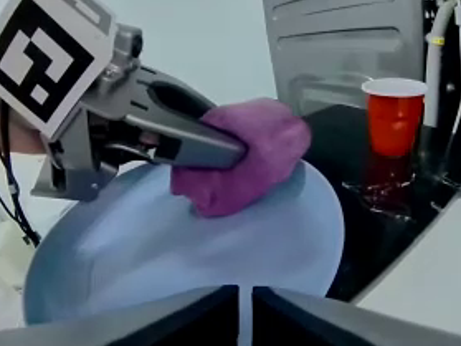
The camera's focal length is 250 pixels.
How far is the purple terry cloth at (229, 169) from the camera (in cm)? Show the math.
Real size ≈ 12.4 cm
Edge pixels: (199, 214), (277, 101)
Size in the image = sqrt((277 - 199)^2 + (214 - 101)^2) = 137 px
Depth = focal length * real size / size in the image = 250 * 12.4 / 137 = 22.6 cm
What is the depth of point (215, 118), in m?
0.204
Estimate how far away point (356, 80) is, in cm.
55.2
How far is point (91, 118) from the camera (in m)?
0.133
